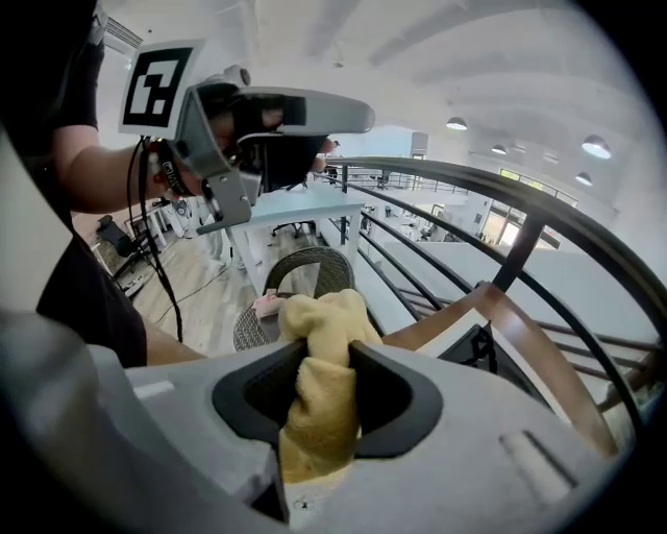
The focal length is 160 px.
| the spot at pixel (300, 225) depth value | 2547mm. |
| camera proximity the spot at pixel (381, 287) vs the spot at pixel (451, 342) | The spot at pixel (451, 342). |
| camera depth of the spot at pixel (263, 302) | 716mm. |
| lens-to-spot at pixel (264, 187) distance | 155mm. |
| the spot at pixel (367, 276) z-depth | 1296mm. |
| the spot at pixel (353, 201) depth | 951mm. |
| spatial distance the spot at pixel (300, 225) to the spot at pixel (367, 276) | 1658mm. |
